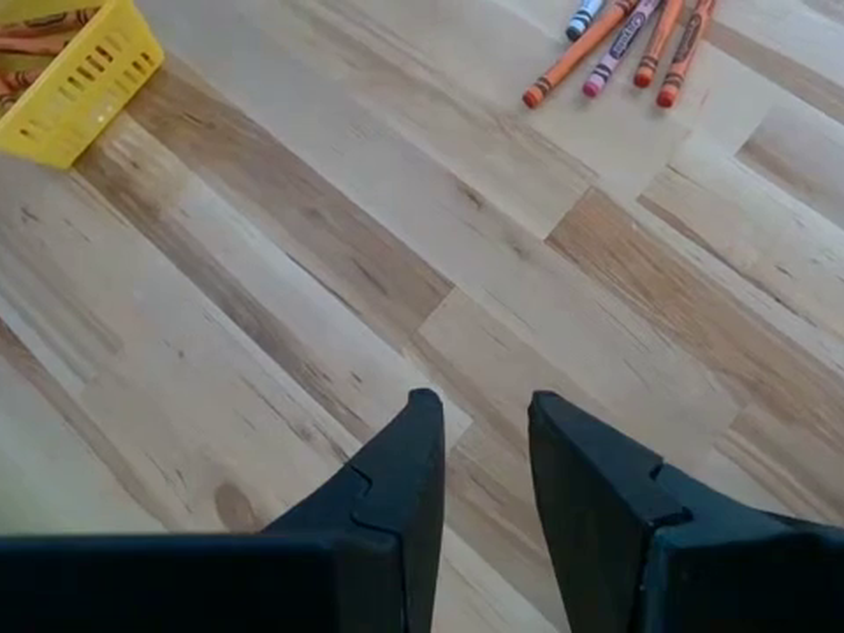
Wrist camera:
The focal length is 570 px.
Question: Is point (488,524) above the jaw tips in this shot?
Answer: no

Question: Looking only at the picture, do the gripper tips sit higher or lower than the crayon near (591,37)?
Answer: lower

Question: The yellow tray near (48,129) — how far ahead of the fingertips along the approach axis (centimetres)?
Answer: 21.4

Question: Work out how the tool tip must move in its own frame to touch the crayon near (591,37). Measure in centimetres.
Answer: right: 6.6, up: 8.8 and forward: 22.8

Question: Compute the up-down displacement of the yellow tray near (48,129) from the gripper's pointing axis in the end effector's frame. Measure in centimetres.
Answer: up: 4.4

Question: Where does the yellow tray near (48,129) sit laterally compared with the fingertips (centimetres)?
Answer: left: 21.6

